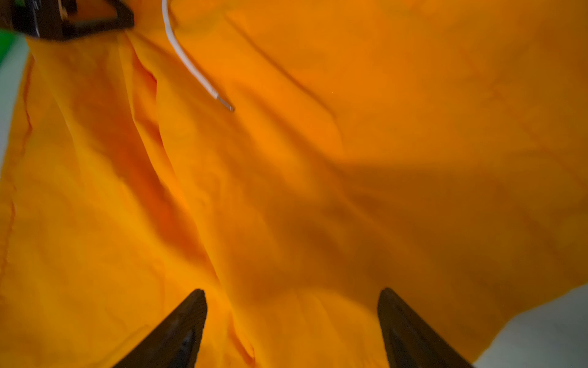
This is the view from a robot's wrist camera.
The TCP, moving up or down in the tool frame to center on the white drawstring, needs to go 107mm up.
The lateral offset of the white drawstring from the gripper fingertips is 102mm left.
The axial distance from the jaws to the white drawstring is 153mm.
